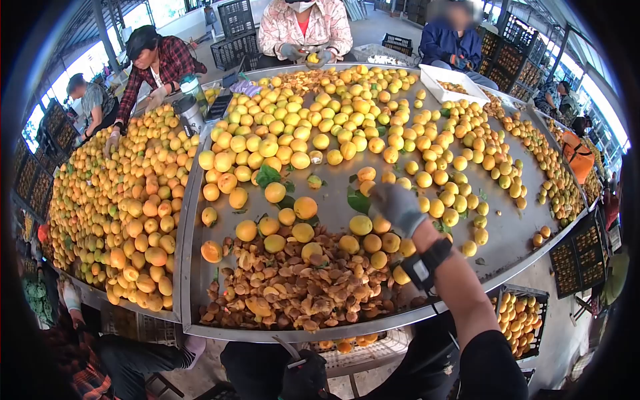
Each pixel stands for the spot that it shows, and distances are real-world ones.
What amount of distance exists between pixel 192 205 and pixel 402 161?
0.627 meters

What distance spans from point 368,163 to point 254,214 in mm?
373

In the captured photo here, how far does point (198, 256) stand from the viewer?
42.8 cm

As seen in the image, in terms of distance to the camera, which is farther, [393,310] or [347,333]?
[393,310]

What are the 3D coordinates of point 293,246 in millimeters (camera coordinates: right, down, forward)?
(-67, 103, 444)

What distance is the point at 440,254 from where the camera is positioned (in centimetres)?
29.6

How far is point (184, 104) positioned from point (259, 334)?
660mm

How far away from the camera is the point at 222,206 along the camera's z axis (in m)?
0.524

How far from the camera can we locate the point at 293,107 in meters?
0.657

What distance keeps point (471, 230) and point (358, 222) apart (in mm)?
364

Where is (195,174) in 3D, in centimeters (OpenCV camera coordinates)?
(-36.9, -7.4, 50.3)

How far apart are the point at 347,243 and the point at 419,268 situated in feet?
0.565

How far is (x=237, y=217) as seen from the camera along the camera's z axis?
50.8 centimetres

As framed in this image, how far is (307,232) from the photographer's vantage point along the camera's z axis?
0.452m

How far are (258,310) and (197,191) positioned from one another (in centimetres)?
34.3

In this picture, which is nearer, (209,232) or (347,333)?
(347,333)

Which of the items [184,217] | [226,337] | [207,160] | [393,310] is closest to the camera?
[226,337]

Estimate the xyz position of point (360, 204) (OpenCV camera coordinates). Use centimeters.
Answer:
(9.5, 1.2, 52.1)

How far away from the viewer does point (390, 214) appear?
0.365 metres

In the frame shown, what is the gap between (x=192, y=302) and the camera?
1.171 feet

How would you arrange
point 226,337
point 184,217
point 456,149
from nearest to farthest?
point 226,337 → point 184,217 → point 456,149

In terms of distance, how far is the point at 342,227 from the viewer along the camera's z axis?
0.492 m
